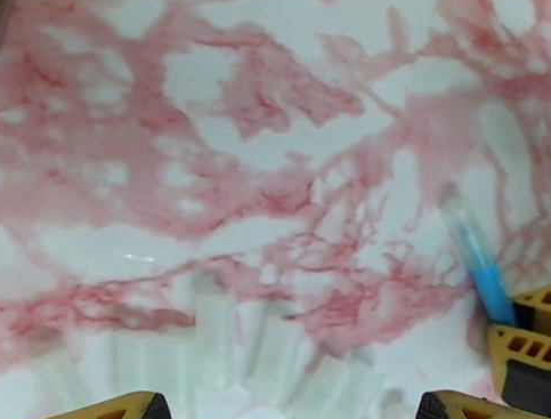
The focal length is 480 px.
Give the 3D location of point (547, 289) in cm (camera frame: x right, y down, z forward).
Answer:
(14.9, 4.6, 23.3)

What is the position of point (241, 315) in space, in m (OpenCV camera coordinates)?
(-0.014, 0.042, 0.191)

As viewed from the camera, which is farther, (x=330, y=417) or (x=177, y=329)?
(x=330, y=417)

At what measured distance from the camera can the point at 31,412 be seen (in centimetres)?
15.6

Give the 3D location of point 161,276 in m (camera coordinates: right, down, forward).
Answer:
(-0.043, 0.025, 0.178)

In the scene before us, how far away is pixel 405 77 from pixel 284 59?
2.54 inches

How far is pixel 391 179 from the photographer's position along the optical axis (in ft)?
0.719

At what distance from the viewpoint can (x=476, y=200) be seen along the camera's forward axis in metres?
0.243

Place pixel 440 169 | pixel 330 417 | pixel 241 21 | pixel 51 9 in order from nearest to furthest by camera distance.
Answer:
1. pixel 51 9
2. pixel 241 21
3. pixel 330 417
4. pixel 440 169

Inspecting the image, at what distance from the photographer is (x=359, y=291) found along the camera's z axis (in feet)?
0.700

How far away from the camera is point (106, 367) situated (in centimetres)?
16.9

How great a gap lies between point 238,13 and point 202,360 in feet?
0.462

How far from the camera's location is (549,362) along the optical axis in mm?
203

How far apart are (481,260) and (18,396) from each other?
0.760ft

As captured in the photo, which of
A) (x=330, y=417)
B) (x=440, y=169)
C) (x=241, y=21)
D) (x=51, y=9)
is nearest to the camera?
(x=51, y=9)

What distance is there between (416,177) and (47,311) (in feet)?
0.569

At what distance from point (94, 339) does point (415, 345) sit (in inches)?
5.94

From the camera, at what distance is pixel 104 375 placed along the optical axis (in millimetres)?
169

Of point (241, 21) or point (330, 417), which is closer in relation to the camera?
point (241, 21)

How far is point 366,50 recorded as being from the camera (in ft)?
0.698

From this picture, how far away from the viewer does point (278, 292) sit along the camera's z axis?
197mm

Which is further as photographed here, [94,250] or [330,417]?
[330,417]

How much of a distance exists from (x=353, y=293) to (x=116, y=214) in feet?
0.350
